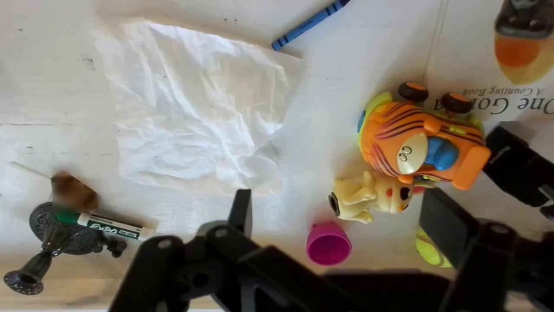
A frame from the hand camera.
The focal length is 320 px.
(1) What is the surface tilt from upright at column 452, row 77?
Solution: About 85 degrees
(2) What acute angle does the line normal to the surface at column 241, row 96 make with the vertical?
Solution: About 20 degrees
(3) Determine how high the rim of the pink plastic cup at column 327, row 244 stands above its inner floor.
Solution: About 2.3 centimeters
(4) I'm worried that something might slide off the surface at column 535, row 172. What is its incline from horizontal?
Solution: About 57 degrees
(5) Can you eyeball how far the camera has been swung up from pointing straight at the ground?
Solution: About 31 degrees
